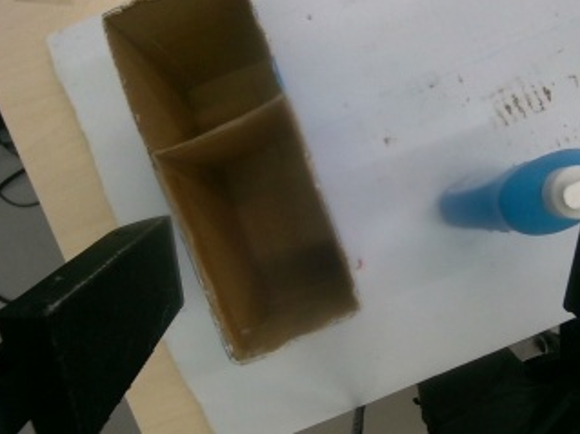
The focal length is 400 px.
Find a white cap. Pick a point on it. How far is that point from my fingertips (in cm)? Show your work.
Where the fingertips would meet: at (366, 242), depth: about 11.4 cm
White cap: at (575, 187), depth: about 23.0 cm
Forward = object depth - fingertip depth = 23.0 - 11.4 = 11.6 cm
Right of the fingertips: about 13.2 cm
Down from the fingertips: about -2.4 cm
Total distance = sqrt(forward^2 + right^2 + down^2) = sqrt(11.6^2 + 13.2^2 + (-2.4)^2) = 17.7 cm
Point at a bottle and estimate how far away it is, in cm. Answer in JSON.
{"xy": [550, 191], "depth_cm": 24.2}
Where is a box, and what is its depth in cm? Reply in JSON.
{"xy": [211, 108], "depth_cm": 41.5}
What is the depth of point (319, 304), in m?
0.315
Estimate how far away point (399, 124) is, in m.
0.423
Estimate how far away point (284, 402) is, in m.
0.432
